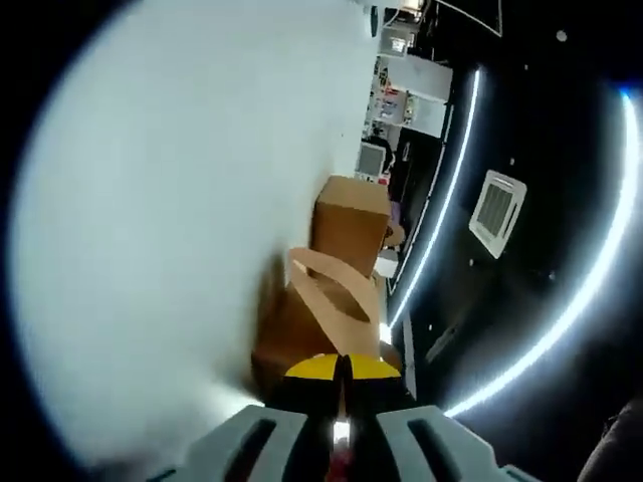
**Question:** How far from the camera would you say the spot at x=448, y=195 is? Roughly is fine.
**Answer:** 3.4 metres

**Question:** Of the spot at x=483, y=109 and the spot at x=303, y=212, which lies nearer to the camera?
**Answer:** the spot at x=303, y=212

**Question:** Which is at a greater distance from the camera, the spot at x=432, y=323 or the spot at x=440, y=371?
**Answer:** the spot at x=432, y=323

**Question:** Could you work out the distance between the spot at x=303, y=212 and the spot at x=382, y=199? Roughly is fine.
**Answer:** 0.1 metres

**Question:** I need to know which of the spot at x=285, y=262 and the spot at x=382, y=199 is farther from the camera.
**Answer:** the spot at x=382, y=199

